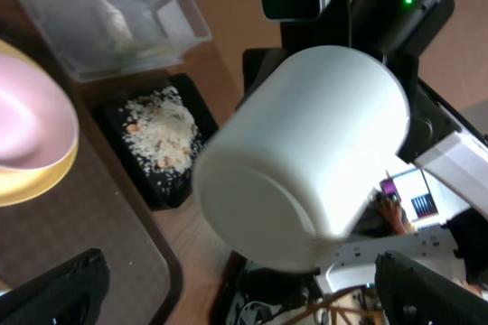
Prompt: remaining TCP advance to the bowl located at (13, 121)?
A. 22 cm
B. 3 cm
C. 11 cm
D. 6 cm
Response: A

Prompt: Relative to my fingertips, how far to the side is the bowl located at (13, 121)?
A. left 24 cm
B. right 24 cm
Response: A

